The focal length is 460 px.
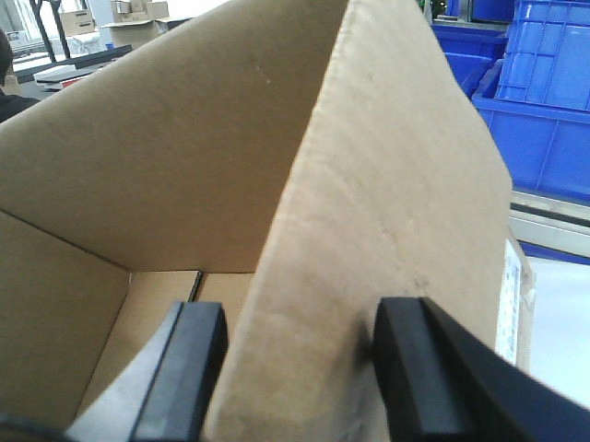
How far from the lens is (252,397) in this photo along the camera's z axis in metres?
0.080

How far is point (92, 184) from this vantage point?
0.316m

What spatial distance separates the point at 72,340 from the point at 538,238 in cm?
72.8

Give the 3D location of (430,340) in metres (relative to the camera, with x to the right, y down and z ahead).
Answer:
(0.027, 0.027, 0.092)

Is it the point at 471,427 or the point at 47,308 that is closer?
the point at 471,427

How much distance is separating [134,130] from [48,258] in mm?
229

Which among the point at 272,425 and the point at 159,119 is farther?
the point at 159,119

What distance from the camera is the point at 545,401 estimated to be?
2.69 inches

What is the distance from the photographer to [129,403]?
0.075 meters

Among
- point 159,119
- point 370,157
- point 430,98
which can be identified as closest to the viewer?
point 370,157

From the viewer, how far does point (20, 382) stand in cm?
36.1

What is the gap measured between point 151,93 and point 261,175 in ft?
0.297

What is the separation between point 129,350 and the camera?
1.383ft

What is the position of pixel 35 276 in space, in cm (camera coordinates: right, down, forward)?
(-21.4, 5.9, 38.2)

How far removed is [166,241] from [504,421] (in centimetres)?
34.1

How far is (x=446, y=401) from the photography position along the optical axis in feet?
0.251

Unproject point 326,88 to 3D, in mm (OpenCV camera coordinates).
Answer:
(8, -28, 109)

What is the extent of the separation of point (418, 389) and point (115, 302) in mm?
424

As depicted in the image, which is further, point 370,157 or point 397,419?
point 370,157

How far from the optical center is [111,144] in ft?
0.807

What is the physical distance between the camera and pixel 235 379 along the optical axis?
3.11 inches

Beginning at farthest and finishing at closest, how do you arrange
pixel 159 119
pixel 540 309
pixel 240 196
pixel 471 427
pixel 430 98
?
pixel 540 309
pixel 240 196
pixel 159 119
pixel 430 98
pixel 471 427
